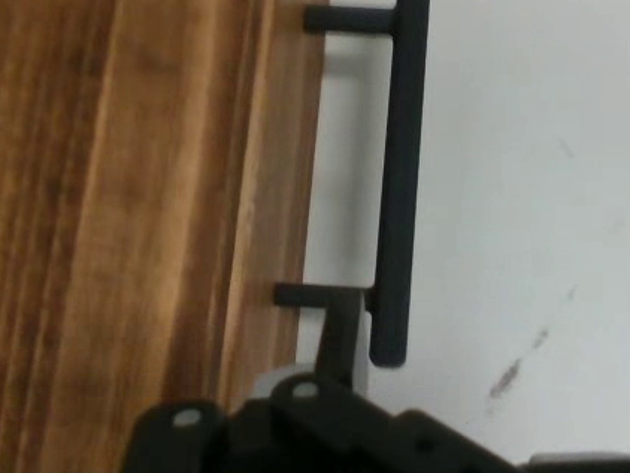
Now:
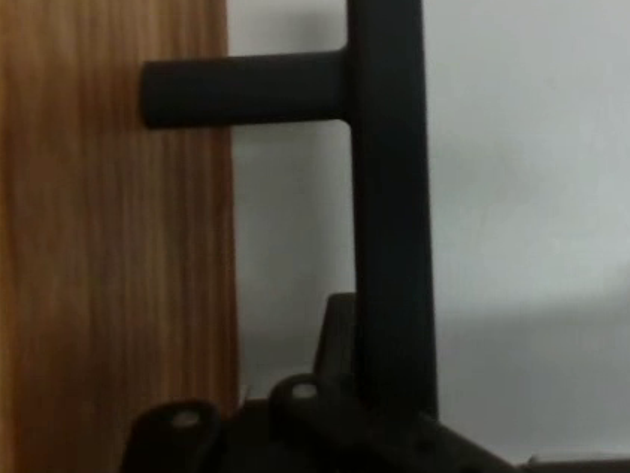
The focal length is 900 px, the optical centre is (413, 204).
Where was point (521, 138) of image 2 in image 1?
[474, 89]
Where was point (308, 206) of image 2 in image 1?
[361, 112]
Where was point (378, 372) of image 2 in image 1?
[398, 133]
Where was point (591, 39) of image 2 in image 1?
[514, 46]
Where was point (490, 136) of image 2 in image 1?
[459, 87]
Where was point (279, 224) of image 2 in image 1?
[345, 120]
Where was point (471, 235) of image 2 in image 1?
[444, 133]
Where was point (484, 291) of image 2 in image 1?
[447, 161]
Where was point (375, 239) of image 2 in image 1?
[402, 82]
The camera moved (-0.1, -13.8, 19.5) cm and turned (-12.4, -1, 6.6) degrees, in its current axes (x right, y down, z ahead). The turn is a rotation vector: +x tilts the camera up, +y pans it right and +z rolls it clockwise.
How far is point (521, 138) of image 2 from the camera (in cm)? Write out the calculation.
Same point in image 1: (474, 89)
Lens distortion: small
With the camera's turn undone = (474, 89) rotated by (12.4, 1, -6.6) degrees = (468, -125)
Parallax in y = -125 - 138 = -263 px
Pixels from centre = -125 - 204 = -329 px
Depth = (focal length * move down - pixels from centre * move ahead) / parallax = (900 * (-13.8) - (-329) * 19.5) / (-263) = (-12420 - (-6415.5)) / (-263) = -6004.5 / (-263) = 22.8 cm
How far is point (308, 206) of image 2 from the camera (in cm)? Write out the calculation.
Same point in image 1: (361, 112)
Lens distortion: small
With the camera's turn undone = (361, 112) rotated by (12.4, 1, -6.6) degrees = (352, -86)
Parallax in y = -86 - 206 = -292 px
Pixels from centre = -86 - 204 = -290 px
Depth = (focal length * move down - pixels from centre * move ahead) / parallax = (900 * (-13.8) - (-290) * 19.5) / (-292) = (-12420 - (-5655)) / (-292) = -6765 / (-292) = 23.2 cm
